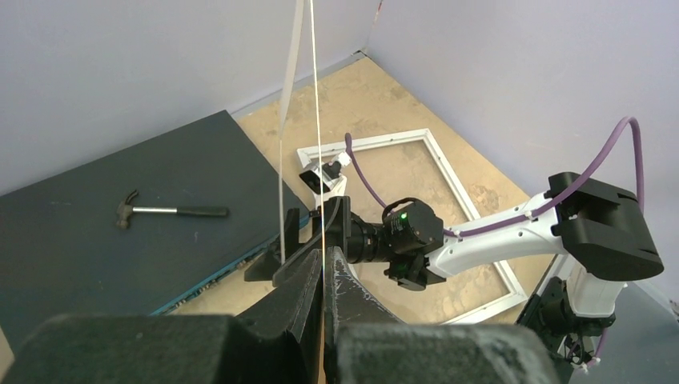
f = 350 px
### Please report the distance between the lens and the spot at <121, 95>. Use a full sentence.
The camera sees the spot at <121, 95> at a depth of 54.7 centimetres.

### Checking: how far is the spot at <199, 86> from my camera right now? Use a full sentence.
The photo places the spot at <199, 86> at a depth of 65.1 centimetres.

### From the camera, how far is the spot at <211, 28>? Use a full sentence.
The spot at <211, 28> appears at a camera distance of 58.3 centimetres.

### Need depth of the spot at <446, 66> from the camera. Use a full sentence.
The range from the camera to the spot at <446, 66> is 86.6 centimetres.

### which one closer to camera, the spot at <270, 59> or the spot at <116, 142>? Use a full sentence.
Between the spot at <270, 59> and the spot at <116, 142>, the lens is nearest to the spot at <116, 142>.

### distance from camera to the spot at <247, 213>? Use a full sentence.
Measured from the camera, the spot at <247, 213> is 60.3 centimetres away.

